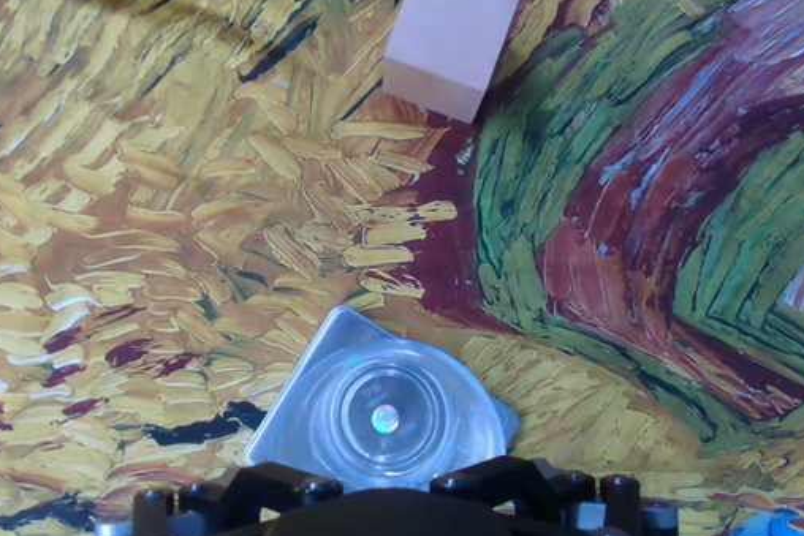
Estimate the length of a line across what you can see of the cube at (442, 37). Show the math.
Actual size ≈ 5.6 cm
Endpoints: (397, 22), (497, 57)
Apparent size = √((497 - 397)² + (57 - 22)²) = 106 px
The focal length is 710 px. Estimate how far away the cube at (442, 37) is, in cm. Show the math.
Depth = focal length × actual size / apparent size = 710 × 5.6 / 106 = 37.5 cm
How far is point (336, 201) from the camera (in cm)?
42.9
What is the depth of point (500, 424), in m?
0.410
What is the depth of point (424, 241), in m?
0.428
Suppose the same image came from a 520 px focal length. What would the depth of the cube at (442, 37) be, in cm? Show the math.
Depth = focal length × actual size / apparent size = 520 × 5.6 / 106 = 27.5 cm
